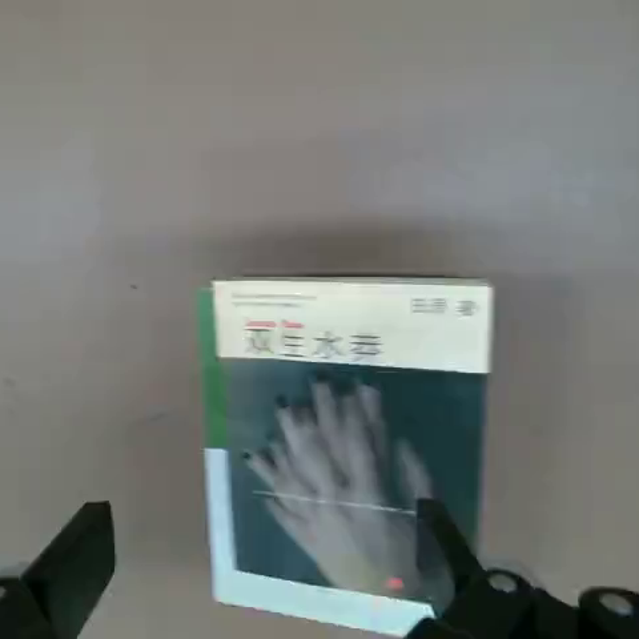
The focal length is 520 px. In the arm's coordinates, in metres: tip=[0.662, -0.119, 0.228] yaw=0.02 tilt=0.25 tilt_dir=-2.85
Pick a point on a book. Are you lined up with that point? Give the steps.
Book: pixel (344, 382)
Where the gripper would land: (348, 363)
Error right in the picture ≈ -0.003 m
Error up in the picture ≈ -0.012 m
Picture right, in the arm's axes = (cos(yaw), sin(yaw)) = (cos(0.02), sin(0.02)) = (1.000, 0.020)
Picture up, in the arm's axes = (-sin(yaw), cos(yaw)) = (-0.020, 1.000)
Move = error right × picture right + error up × picture up = -0.003 × (1.000, 0.020) + (-0.012) × (-0.020, 1.000) = (-0.003, -0.012) m
Goal = tip + move = (0.662, -0.119) + (-0.003, -0.012) = (0.659, -0.131) m
Distance to move = √((-0.003)² + (-0.012)²) = 0.012 m
Lined up (within 0.02 m)? 0.012 < 0.02, so yes
